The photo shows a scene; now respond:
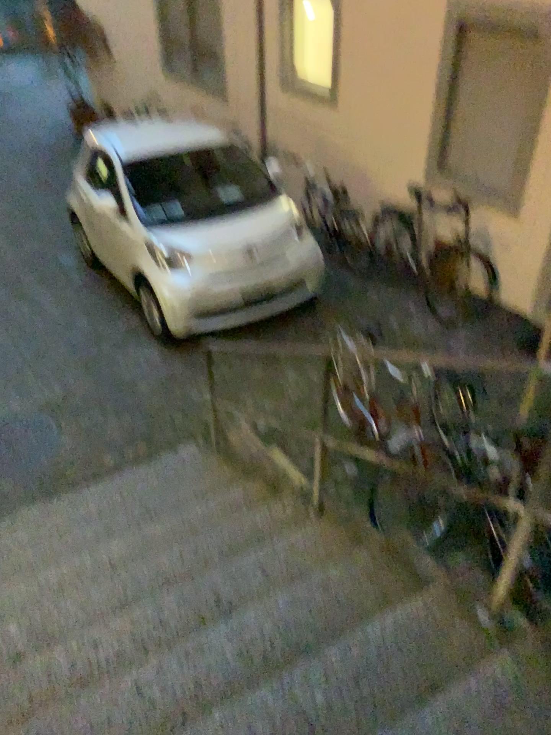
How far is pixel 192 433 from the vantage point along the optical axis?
14.9 ft

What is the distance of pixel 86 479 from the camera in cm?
421

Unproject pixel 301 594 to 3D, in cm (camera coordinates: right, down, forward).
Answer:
(10, 85, 218)

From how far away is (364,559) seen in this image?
7.86 feet

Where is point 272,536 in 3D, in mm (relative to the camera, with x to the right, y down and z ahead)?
(-7, 806, 2750)

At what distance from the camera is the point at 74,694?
6.56 feet

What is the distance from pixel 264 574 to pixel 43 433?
2827 millimetres

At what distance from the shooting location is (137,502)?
3641 millimetres

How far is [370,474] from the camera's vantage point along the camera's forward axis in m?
4.05

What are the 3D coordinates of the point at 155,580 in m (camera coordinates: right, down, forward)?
(-0.52, 0.96, 2.64)

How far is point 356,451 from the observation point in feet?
14.1

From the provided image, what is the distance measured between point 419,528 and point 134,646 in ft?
6.58

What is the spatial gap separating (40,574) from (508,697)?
7.51 feet

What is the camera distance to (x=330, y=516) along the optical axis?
3693 mm

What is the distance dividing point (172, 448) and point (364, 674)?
2.91 metres

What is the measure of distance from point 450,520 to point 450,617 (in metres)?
1.93

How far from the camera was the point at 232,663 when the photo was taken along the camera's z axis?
6.24 ft
